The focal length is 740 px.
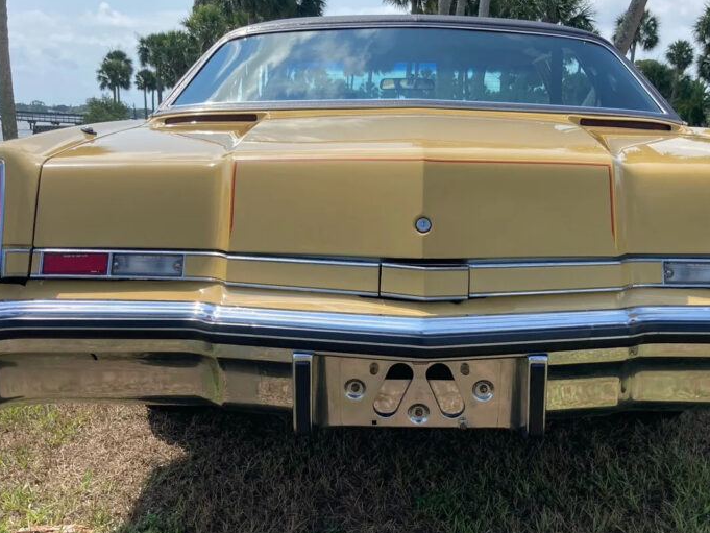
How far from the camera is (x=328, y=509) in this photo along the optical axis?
96.7 inches

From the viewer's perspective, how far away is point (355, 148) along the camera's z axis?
191 cm

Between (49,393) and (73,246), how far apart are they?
0.38m

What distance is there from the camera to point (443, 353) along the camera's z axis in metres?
1.71

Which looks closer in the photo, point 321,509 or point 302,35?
point 321,509

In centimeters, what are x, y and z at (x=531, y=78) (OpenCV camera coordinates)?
(71, -75, 297)

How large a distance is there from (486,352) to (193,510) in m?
1.29

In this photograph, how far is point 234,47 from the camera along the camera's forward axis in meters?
3.21

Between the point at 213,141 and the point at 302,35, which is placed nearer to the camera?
the point at 213,141

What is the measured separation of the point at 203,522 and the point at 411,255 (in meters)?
1.23

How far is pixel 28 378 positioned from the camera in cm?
194

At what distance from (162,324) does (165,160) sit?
44 centimetres

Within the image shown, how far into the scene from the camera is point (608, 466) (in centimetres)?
259

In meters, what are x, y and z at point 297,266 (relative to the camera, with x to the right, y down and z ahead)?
(-0.14, 0.00, 1.86)

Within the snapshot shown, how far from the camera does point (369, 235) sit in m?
1.82

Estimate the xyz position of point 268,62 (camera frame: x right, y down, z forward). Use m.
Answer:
(-0.34, -0.82, 3.05)

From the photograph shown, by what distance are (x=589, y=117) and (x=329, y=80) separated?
0.99 meters

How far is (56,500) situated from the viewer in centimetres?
260

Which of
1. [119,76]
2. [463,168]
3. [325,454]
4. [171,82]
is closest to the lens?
[463,168]

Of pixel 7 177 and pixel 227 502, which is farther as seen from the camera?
pixel 227 502

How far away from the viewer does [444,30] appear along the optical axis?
3073 millimetres

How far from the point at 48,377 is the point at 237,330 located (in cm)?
53

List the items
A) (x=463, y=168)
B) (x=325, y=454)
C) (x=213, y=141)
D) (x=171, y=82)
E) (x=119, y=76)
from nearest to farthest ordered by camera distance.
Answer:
(x=463, y=168)
(x=213, y=141)
(x=325, y=454)
(x=171, y=82)
(x=119, y=76)
